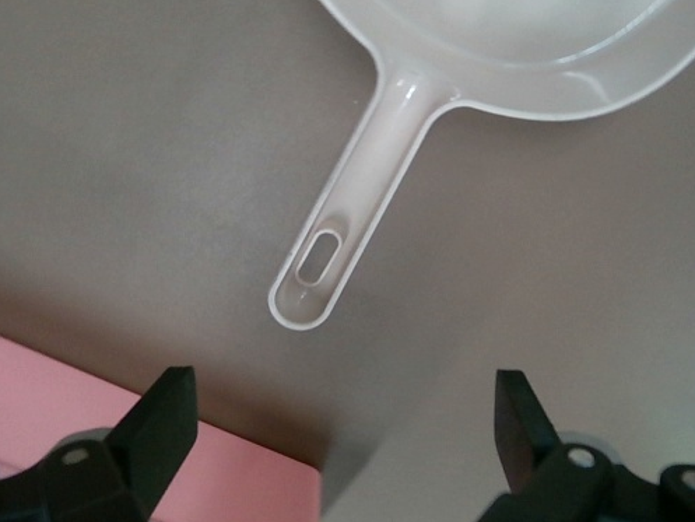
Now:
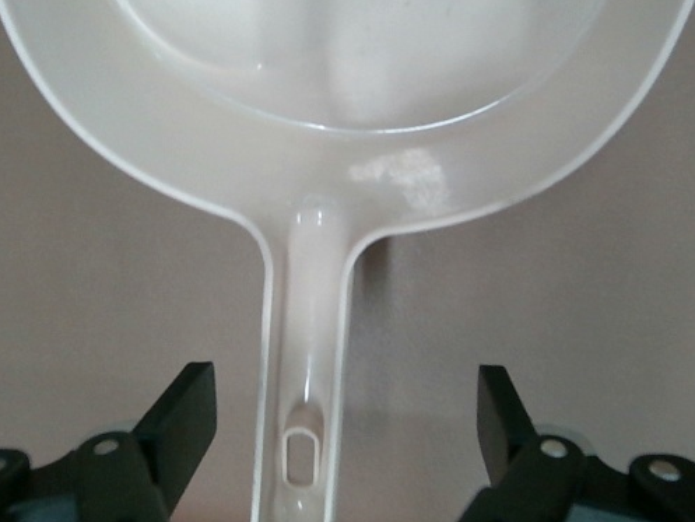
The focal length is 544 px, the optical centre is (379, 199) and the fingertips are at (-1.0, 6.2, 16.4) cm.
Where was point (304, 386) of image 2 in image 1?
[343, 204]
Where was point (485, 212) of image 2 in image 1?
[529, 117]
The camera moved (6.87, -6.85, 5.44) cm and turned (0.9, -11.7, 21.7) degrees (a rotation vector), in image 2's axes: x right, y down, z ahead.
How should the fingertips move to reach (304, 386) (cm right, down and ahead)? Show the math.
Same point in image 1: (343, 204)
Lens distortion: small
Without the rotation = (343, 204) rotated by (-0.9, 11.7, -21.7) degrees = (458, 205)
Parallax in y = 205 − 386 = -181 px
Pixels from centre = 205 − 199 = 6 px
Depth = (focal length × move down − pixels from centre × move ahead) ÷ parallax = (544 × (-6.85) − 6 × 5.44) ÷ (-181) = (-3726.4 − 32.64) ÷ (-181) = -3759.04 ÷ (-181) = 20.8 cm
Right of the camera = (x − centre x) × depth ÷ focal length = (304 − 379) × 20.8 ÷ 544 = -2.9 cm
Down from the camera = (y − centre y) × depth ÷ focal length = (386 − 199) × 20.8 ÷ 544 = 7.1 cm
Offset = (right, down, depth) − fingertips = (-2.9, 7.1, 20.8) − (-1.0, 6.2, 16.4) = (-1.9, 0.9, 4.4) cm
Is that point where the fingertips would close? no
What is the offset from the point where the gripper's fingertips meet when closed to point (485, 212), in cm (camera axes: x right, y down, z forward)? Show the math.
Same point in image 1: (529, 117)
Lens distortion: small
Without the rotation = (529, 117) rotated by (-0.9, 11.7, -21.7) degrees = (610, 45)
Parallax in y = 45 − 212 = -167 px
Pixels from centre = 45 − 199 = -154 px
Depth = (focal length × move down − pixels from centre × move ahead) ÷ parallax = (544 × (-6.85) − (-154) × 5.44) ÷ (-167) = (-3726.4 − (-837.76)) ÷ (-167) = -2888.64 ÷ (-167) = 17.3 cm
Right of the camera = (x − centre x) × depth ÷ focal length = (485 − 379) × 17.3 ÷ 544 = 3.4 cm
Down from the camera = (y − centre y) × depth ÷ focal length = (212 − 199) × 17.3 ÷ 544 = 0.4 cm
Offset = (right, down, depth) − fingertips = (3.4, 0.4, 17.3) − (-1.0, 6.2, 16.4) = (4.4, -5.8, 0.9) cm
Is that point where the fingertips would close? no
